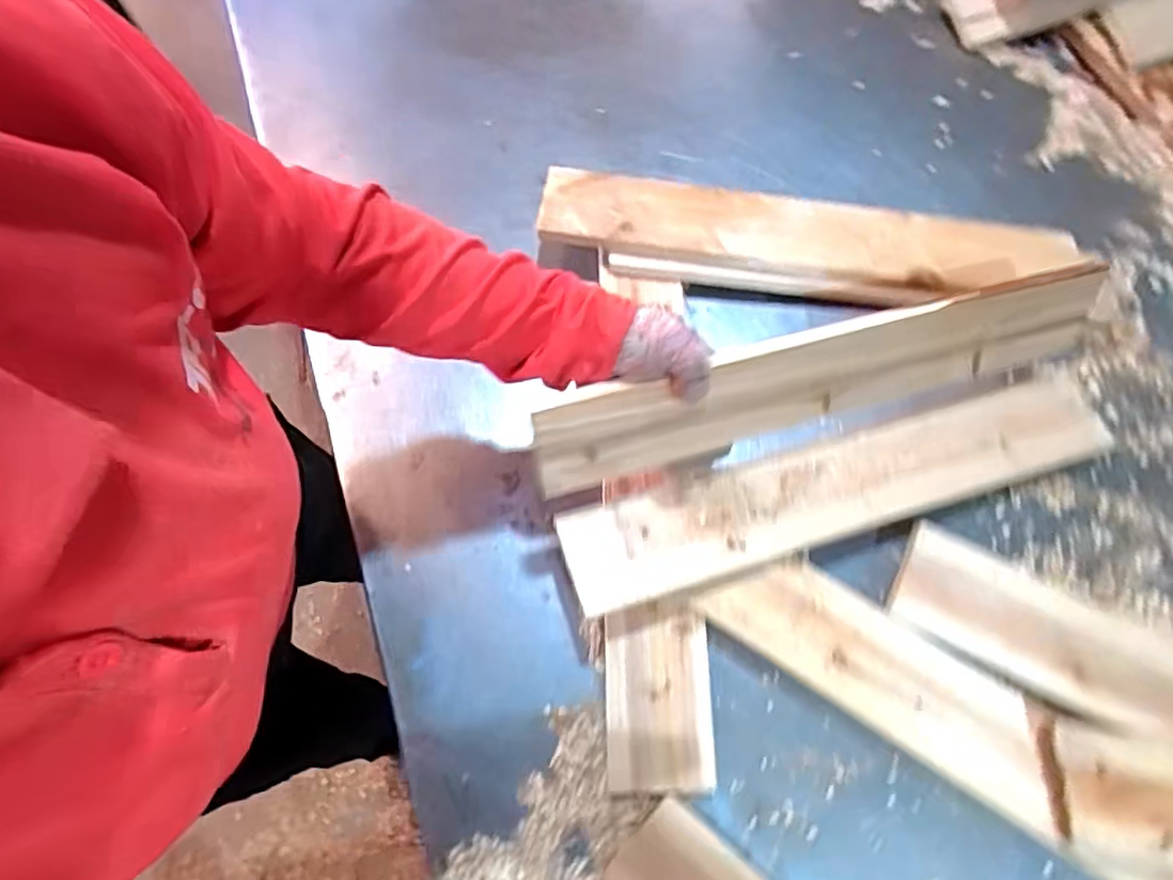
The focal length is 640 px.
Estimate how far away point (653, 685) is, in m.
0.481
